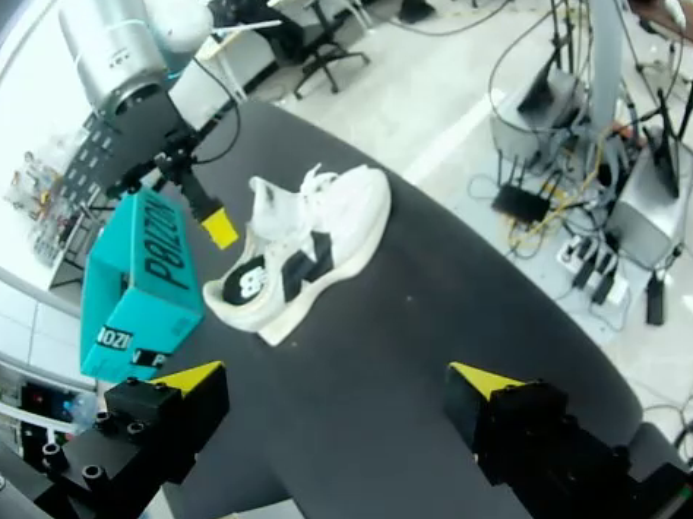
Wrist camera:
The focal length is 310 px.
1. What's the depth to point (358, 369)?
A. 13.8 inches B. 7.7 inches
A.
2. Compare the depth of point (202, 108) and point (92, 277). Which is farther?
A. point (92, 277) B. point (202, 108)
B.
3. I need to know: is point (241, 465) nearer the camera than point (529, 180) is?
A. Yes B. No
A.
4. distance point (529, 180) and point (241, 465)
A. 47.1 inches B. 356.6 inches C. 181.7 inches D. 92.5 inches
A.
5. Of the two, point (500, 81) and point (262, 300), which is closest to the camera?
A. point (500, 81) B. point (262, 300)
B.
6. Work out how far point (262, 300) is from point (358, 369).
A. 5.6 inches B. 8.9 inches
A.
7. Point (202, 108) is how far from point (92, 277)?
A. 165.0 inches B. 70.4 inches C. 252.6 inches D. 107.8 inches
D.
